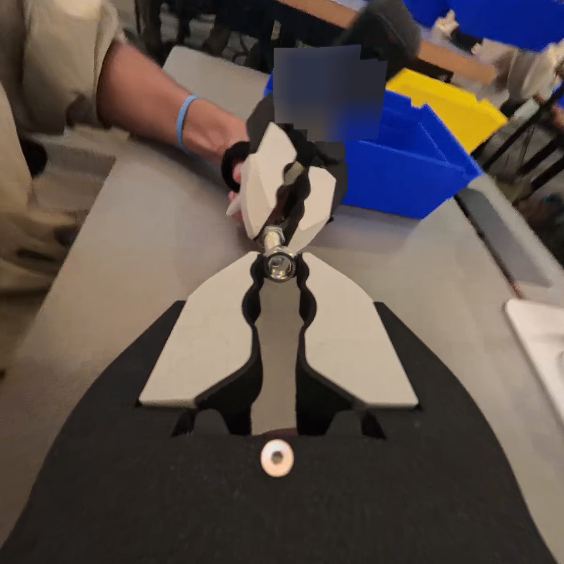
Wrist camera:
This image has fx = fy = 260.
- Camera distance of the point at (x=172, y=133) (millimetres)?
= 317
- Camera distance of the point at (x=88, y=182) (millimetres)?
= 1197
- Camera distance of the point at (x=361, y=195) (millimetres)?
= 389
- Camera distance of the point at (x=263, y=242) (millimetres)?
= 160
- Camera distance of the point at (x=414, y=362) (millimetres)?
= 73
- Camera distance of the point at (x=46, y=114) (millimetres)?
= 310
